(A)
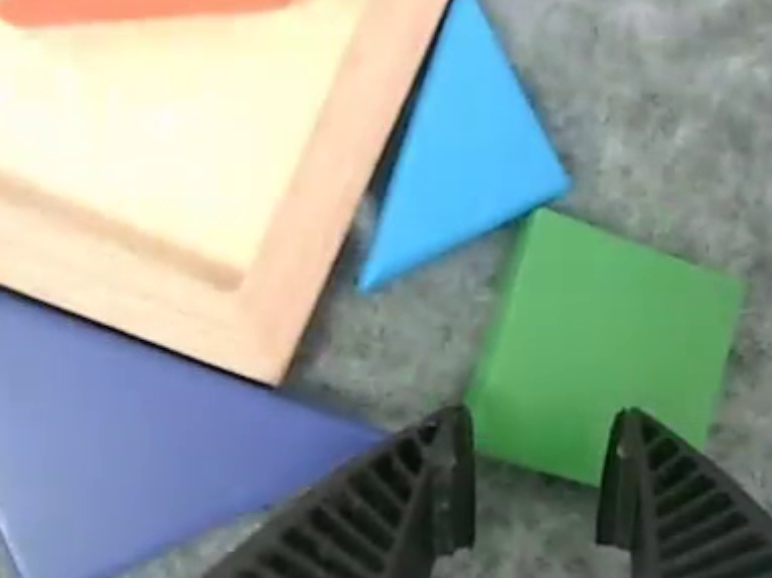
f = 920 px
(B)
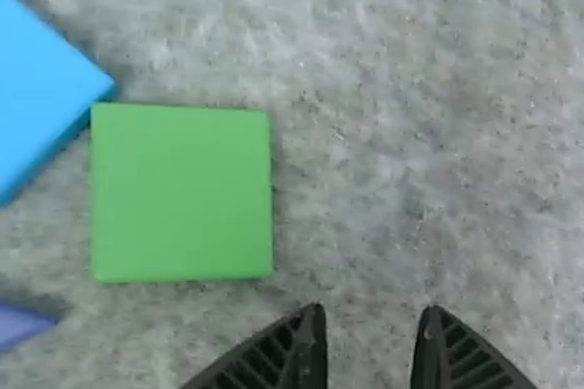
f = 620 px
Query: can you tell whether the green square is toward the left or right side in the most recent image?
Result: left
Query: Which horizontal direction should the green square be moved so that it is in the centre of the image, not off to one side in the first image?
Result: left
